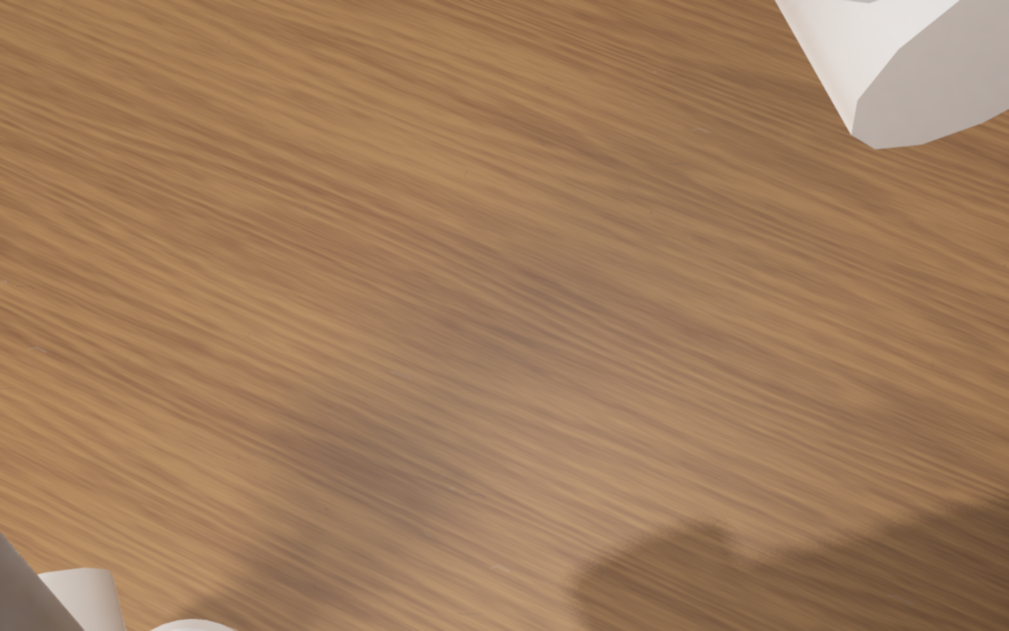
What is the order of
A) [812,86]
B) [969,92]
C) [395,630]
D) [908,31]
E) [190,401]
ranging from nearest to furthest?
1. [908,31]
2. [969,92]
3. [395,630]
4. [190,401]
5. [812,86]

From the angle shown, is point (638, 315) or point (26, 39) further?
point (26, 39)

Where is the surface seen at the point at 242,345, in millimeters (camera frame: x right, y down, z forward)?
(-131, 15, 533)

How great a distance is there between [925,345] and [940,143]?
118 millimetres

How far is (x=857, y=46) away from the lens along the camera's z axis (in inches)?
6.25

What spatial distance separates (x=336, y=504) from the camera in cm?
50.4

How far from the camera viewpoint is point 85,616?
11.95 inches

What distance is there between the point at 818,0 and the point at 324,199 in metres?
0.42

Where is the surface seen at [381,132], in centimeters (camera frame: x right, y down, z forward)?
(-6.7, -9.9, 57.7)

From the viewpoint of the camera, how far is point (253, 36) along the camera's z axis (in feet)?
1.97

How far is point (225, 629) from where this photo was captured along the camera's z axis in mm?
453

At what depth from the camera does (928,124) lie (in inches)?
7.14

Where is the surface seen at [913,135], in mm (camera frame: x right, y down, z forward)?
(70, -31, 183)

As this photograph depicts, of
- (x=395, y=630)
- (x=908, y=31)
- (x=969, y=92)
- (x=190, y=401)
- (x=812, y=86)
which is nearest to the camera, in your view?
(x=908, y=31)

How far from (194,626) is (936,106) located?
38.1 cm

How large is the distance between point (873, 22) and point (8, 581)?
16.5cm

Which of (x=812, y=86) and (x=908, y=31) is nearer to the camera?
(x=908, y=31)

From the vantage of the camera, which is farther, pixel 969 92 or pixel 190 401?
pixel 190 401

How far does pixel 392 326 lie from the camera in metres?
0.54

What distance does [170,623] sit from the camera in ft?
1.49

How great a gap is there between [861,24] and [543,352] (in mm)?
380

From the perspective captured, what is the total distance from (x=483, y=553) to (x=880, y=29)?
0.38 m

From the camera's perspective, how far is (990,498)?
50.2 centimetres
